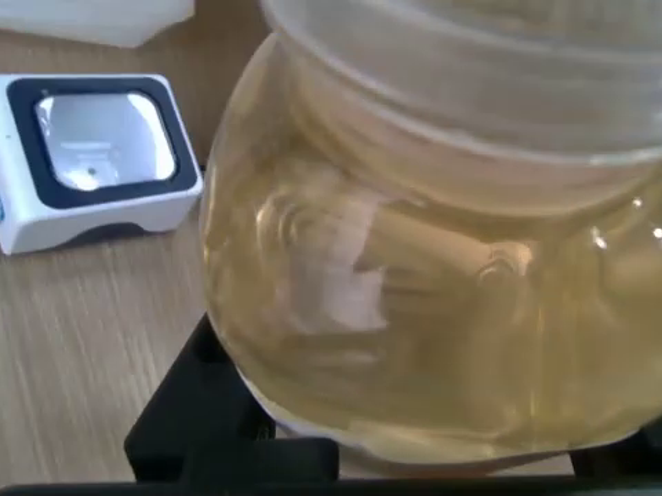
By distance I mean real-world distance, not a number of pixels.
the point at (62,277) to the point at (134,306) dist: 4.5 centimetres
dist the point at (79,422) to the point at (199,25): 34.6 centimetres
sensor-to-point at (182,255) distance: 33.8 centimetres
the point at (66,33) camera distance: 34.0 centimetres
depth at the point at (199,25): 42.6 centimetres
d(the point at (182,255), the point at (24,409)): 13.1 centimetres
